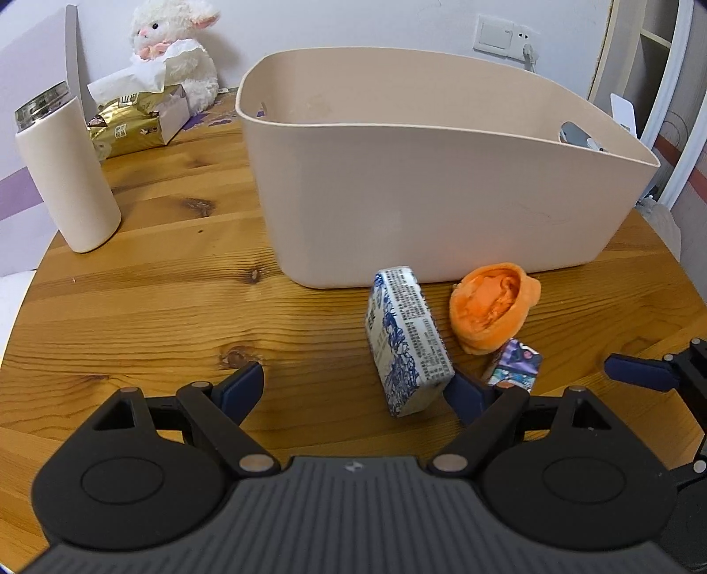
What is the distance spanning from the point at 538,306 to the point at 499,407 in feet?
0.511

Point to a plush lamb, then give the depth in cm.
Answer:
[200,81], 40.3 cm

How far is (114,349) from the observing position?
0.569ft

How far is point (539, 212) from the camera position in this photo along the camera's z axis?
0.526 feet

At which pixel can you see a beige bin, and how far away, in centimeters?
(420, 186), 13.8 centimeters

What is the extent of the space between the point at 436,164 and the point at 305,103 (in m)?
0.202

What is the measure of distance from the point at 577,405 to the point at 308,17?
0.640m

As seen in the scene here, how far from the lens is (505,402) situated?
8.5 centimetres

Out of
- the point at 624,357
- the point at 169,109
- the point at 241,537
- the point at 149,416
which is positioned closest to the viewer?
the point at 241,537

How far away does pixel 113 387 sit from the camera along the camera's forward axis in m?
0.156

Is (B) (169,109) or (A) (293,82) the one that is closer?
(A) (293,82)

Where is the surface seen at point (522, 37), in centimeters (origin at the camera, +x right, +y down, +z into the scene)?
(36.1, -53.9, 48.8)

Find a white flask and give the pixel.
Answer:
(66,176)

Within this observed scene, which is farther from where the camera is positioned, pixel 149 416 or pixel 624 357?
pixel 624 357

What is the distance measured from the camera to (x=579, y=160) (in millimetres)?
129

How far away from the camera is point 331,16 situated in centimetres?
43.8

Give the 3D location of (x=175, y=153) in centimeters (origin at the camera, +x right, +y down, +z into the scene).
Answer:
(-21.9, -16.3, 33.7)

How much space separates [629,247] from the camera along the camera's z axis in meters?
0.264

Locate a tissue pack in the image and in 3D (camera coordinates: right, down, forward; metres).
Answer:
[132,123], at (-0.292, -0.214, 0.320)

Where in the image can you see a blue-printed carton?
[407,340]

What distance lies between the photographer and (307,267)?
0.604 feet

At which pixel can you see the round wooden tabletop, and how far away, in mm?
[154,300], 200 mm

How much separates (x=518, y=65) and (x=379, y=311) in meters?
0.732
